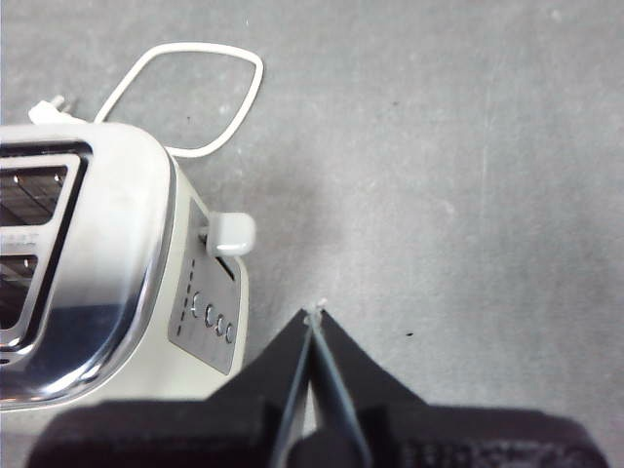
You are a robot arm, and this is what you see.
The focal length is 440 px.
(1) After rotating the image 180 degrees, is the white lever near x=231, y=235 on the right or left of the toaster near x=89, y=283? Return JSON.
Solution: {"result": "left"}
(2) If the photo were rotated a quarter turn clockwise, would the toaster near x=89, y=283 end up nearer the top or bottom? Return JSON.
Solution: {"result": "top"}
